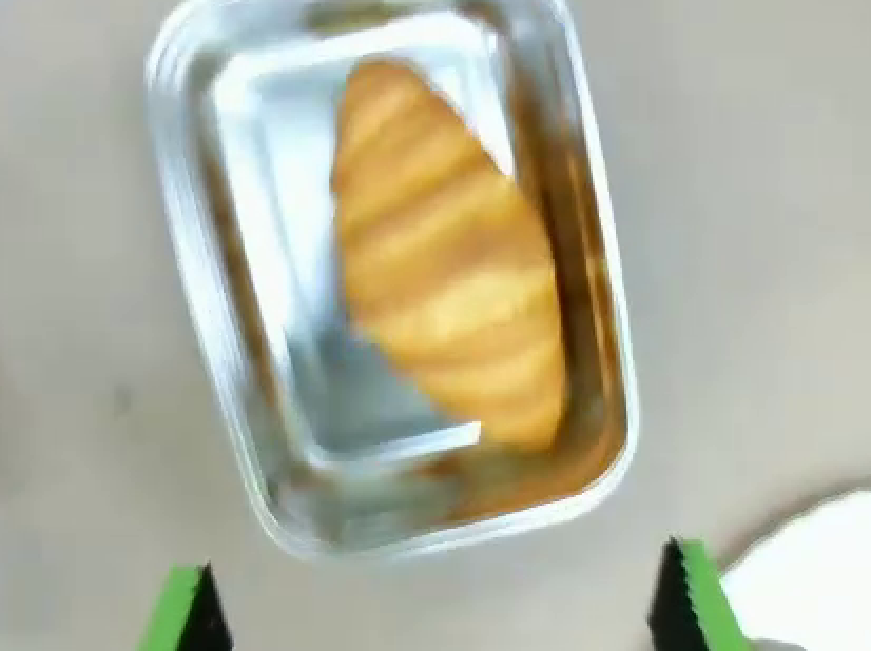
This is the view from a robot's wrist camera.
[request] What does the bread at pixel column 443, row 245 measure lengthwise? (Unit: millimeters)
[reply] Approx. 116 mm.
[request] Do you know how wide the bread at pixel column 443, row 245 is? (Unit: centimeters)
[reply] Approx. 6.6 cm.
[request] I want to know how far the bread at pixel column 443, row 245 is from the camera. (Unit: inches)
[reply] Approx. 9.1 in.
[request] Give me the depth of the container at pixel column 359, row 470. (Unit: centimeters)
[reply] Approx. 28.4 cm.
